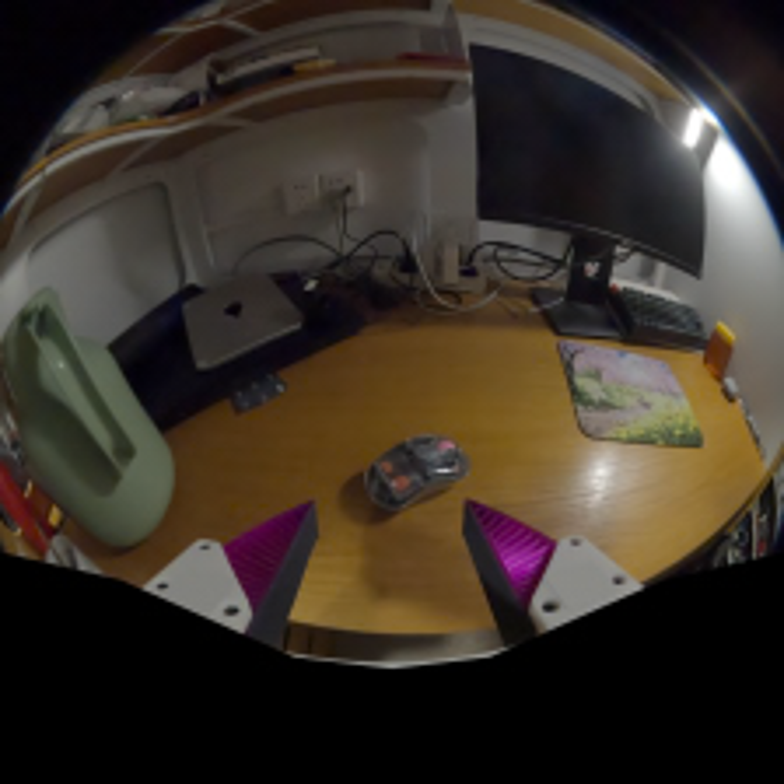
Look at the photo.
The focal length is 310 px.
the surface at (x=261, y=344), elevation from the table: 39mm
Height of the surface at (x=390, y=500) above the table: 16mm
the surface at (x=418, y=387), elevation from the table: 0mm
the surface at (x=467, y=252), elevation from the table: 77mm
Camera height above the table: 259mm
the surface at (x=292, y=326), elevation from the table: 44mm
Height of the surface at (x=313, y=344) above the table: 18mm
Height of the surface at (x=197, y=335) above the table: 57mm
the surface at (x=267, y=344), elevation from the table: 36mm
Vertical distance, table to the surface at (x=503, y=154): 290mm
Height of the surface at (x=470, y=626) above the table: 0mm
